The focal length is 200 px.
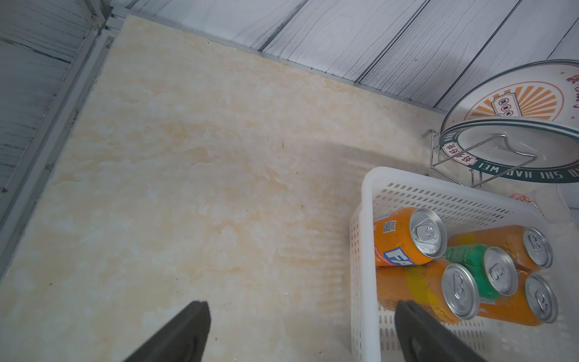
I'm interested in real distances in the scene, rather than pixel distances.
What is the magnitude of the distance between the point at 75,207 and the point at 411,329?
0.345 meters

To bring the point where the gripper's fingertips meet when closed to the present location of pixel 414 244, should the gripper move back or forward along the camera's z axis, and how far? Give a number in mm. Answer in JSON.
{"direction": "forward", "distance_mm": 123}

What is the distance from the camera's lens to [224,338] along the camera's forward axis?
9.47 inches

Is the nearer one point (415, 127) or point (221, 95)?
point (221, 95)

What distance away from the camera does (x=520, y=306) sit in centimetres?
24.5

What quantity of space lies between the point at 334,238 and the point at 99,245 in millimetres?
302

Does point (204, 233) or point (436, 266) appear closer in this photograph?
point (436, 266)

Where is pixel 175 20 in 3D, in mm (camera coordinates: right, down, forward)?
(-216, -286, 367)

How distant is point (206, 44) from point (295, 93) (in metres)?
0.181

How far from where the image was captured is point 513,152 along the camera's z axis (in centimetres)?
32.4

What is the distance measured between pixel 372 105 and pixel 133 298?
20.03 inches

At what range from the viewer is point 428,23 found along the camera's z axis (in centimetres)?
37.3

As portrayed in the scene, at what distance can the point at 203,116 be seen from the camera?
0.323 meters

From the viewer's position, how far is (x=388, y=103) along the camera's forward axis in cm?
47.0

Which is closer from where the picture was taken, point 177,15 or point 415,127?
point 177,15

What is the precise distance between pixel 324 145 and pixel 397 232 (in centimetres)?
19.7

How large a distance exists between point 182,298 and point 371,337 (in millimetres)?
212

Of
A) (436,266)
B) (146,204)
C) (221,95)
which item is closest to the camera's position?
(436,266)

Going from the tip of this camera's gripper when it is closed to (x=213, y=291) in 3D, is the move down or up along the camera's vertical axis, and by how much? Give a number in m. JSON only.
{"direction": "down", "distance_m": 0.070}

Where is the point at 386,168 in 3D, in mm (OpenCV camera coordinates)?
(120, -25, 267)

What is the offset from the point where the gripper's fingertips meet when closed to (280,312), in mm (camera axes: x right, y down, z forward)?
(-19, 102, 171)

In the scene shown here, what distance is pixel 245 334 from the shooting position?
248 mm

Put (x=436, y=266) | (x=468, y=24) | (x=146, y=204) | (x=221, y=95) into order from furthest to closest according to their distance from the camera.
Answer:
(x=468, y=24) > (x=221, y=95) > (x=146, y=204) > (x=436, y=266)

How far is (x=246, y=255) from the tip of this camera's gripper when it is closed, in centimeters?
19.6

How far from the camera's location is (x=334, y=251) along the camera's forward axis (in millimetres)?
315

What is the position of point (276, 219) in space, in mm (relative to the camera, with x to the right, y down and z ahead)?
(-28, 44, 304)

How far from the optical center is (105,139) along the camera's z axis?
27.1cm
